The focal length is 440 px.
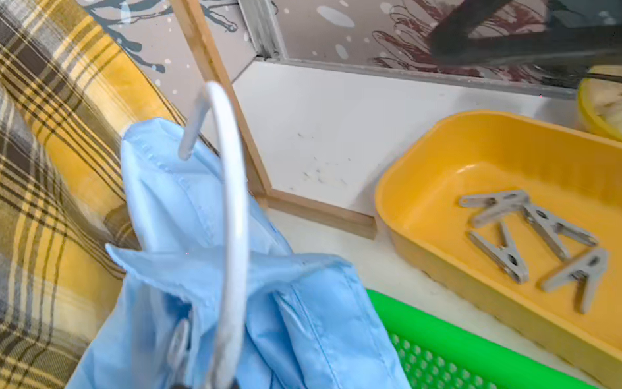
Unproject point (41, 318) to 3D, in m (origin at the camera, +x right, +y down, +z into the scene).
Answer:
(-0.172, 0.076, 0.259)

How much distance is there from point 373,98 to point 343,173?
0.443 ft

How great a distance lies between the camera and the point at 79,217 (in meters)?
0.346

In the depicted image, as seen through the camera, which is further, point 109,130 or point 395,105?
point 395,105

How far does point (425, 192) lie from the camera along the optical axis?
506mm

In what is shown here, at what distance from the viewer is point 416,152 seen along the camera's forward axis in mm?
481

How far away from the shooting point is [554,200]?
1.587 ft

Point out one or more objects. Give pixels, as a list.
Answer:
- white hanger [236, 242]

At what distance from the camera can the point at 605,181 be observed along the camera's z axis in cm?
45.4

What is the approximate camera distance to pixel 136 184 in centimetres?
21.7

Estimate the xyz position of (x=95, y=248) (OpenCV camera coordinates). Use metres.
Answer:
(-0.182, 0.044, 0.350)

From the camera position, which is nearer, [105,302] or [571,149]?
[105,302]

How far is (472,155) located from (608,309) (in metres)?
0.163

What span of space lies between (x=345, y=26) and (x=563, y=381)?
57.0 centimetres

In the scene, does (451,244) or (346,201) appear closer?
(451,244)

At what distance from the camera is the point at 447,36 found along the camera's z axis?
0.648 feet

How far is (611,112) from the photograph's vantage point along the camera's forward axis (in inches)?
17.99

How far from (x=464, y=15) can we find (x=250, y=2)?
656mm
